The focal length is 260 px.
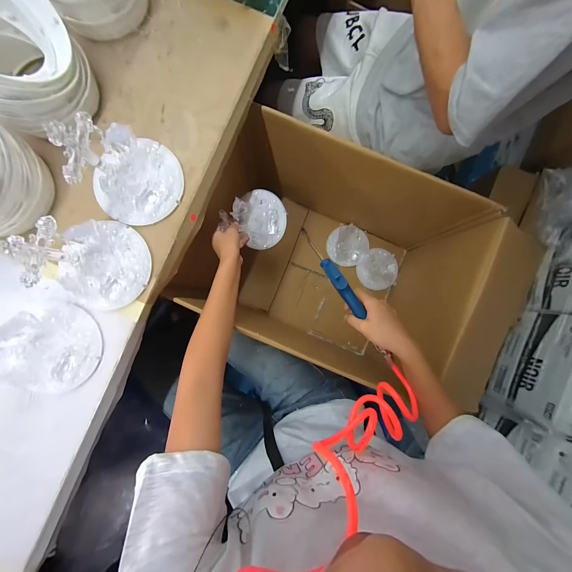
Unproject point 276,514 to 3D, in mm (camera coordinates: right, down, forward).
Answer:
(-11, 240, 275)

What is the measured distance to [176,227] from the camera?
399 mm

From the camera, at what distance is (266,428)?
0.53 m

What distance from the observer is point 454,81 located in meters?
0.37

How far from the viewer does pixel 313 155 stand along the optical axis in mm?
577

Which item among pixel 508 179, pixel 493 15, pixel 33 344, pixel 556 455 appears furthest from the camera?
pixel 508 179

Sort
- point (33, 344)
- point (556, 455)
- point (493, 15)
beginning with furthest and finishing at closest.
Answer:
point (556, 455)
point (33, 344)
point (493, 15)

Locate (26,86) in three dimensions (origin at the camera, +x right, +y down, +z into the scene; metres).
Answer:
(-0.316, -0.243, 0.313)

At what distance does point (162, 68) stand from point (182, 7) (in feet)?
0.34

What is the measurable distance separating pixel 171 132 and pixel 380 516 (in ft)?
1.82

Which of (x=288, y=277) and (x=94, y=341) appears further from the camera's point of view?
(x=288, y=277)

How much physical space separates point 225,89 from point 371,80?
0.34 m

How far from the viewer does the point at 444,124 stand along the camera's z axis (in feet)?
1.34

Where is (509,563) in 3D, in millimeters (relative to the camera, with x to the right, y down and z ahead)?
(163, 204, 193)

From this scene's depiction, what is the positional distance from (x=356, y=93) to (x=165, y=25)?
1.241 feet

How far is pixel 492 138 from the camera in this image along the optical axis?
521 millimetres

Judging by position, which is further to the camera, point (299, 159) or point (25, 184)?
point (299, 159)

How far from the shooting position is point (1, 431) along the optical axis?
1.260 feet

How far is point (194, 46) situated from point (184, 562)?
0.63m

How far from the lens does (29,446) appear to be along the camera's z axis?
38.2 cm

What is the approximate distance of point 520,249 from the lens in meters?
1.07

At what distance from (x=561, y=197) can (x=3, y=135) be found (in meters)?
1.53
